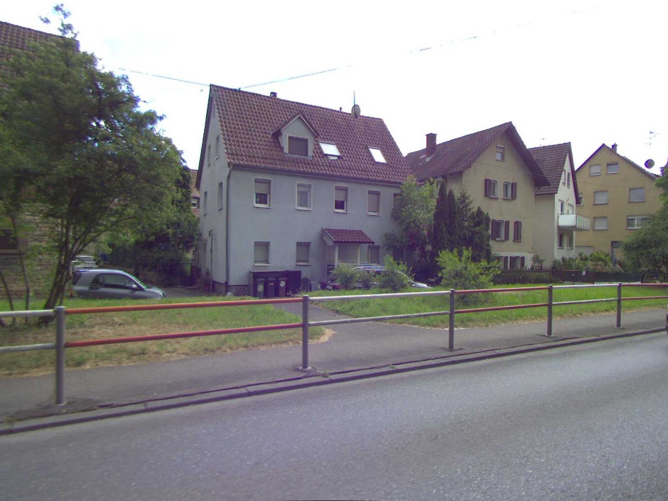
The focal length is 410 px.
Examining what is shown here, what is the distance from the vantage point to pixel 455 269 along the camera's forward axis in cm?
1172

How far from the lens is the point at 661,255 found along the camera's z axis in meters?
18.5

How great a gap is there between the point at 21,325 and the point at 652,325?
12.3 metres

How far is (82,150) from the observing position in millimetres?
5392

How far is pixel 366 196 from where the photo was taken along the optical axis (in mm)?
23053

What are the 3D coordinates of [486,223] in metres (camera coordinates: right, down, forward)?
(9.06, -1.53, 24.52)

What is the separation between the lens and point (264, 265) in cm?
2003

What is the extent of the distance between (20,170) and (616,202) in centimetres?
4747

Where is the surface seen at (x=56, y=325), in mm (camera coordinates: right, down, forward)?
(-4413, 1140, 6503)

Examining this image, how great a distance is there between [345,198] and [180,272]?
11.5 m

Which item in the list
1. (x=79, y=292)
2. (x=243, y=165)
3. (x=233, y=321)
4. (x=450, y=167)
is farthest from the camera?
(x=450, y=167)

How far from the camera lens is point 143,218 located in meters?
7.15

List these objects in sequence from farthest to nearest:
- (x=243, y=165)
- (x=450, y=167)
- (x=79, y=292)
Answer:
1. (x=450, y=167)
2. (x=243, y=165)
3. (x=79, y=292)

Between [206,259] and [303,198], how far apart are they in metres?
6.74

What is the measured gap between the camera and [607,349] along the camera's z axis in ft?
22.1

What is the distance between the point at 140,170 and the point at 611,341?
844 cm

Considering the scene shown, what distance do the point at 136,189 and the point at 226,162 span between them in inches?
523

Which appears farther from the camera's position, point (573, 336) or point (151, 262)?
point (151, 262)

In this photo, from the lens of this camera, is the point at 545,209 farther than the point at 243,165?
Yes

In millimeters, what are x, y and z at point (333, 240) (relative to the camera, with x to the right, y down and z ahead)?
(-44, -502, 20800)

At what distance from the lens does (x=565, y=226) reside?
119ft

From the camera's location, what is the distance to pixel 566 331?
7.85 meters

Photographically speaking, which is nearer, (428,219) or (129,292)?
(129,292)
